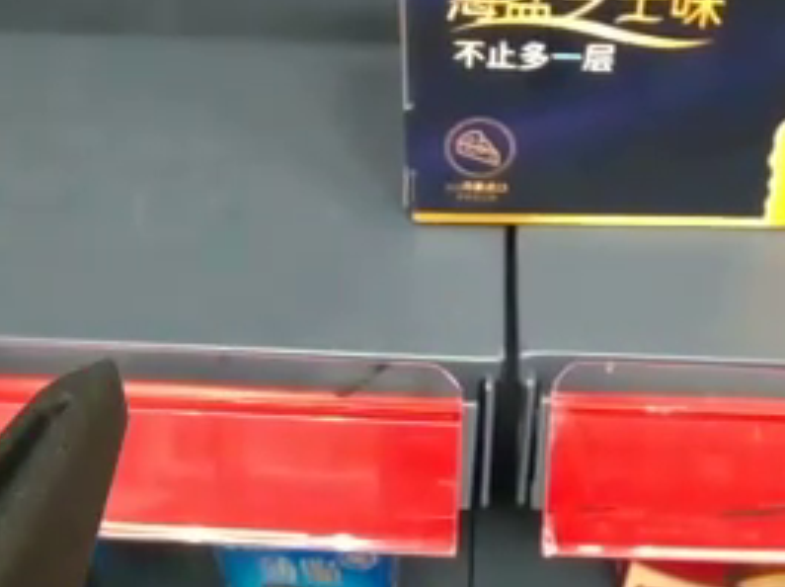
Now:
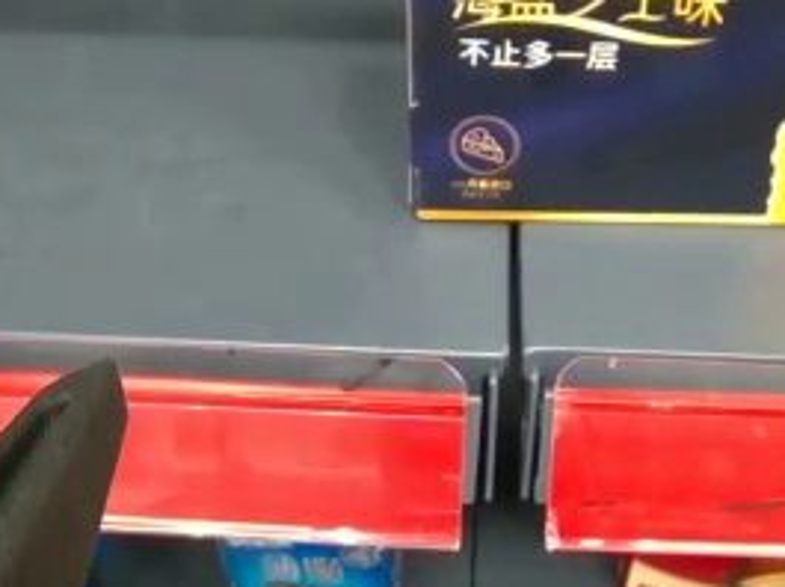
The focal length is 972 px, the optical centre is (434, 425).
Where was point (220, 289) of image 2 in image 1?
[214, 293]
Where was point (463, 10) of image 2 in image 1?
[458, 11]
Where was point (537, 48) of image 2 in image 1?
[533, 51]
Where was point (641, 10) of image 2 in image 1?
[638, 11]
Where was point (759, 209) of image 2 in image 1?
[757, 211]
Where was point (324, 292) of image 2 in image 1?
[318, 295]
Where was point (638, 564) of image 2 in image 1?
[636, 567]
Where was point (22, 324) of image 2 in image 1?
[13, 329]
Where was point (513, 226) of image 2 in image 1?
[510, 229]
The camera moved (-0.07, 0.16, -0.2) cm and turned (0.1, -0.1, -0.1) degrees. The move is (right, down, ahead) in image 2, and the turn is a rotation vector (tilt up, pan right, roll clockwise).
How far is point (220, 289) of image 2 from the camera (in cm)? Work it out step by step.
Match in image 1: (214, 293)
Lens distortion: small
Corrected for the turn = (214, 293) rotated by (-0.1, 0.1, 0.1) degrees = (216, 294)
Parallax in y = 294 − 289 = 5 px, too small to triangulate
Estimated depth ≈ 24.4 cm
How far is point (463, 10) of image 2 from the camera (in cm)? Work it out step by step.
Match in image 1: (458, 11)
Lens distortion: small
Corrected for the turn = (458, 11) rotated by (-0.1, 0.1, 0.1) degrees = (460, 13)
Parallax in x = 460 − 463 = -3 px, too small to triangulate
Estimated depth ≈ 21.6 cm
